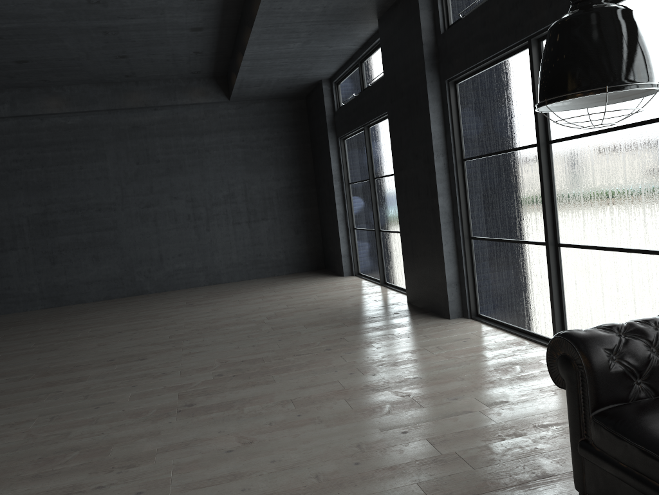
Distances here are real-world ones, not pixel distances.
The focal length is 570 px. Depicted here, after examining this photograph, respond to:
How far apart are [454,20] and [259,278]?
7.61 meters

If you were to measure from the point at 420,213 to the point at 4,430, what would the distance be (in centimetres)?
482

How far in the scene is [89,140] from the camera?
37.8ft

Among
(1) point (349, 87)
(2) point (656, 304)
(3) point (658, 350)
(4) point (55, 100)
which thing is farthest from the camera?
(4) point (55, 100)

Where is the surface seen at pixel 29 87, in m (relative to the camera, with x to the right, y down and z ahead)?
(-5.82, -2.98, 11.06)

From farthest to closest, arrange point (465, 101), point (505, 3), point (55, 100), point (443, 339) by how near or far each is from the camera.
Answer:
point (55, 100) → point (465, 101) → point (443, 339) → point (505, 3)

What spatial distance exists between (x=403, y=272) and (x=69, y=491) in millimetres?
6047

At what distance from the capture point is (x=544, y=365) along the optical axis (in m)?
4.61

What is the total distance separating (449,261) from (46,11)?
6007 mm

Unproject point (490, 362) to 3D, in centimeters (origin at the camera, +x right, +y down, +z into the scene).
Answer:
(136, 102, 483)

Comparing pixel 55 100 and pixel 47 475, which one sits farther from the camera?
pixel 55 100

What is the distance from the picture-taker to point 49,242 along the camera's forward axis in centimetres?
1142

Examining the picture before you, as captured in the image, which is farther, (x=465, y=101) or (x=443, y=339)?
(x=465, y=101)

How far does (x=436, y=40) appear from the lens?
251 inches

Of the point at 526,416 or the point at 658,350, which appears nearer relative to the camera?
the point at 658,350

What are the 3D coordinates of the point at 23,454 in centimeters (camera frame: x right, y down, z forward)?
(-213, 148, 397)

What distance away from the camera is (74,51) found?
9163 mm

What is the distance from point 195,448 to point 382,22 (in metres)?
5.82

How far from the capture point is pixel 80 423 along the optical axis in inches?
176

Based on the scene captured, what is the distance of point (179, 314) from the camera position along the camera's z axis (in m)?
8.95

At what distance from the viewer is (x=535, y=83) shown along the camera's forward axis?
4.78 m

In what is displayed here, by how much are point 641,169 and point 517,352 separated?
1915 mm

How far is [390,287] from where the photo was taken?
359 inches
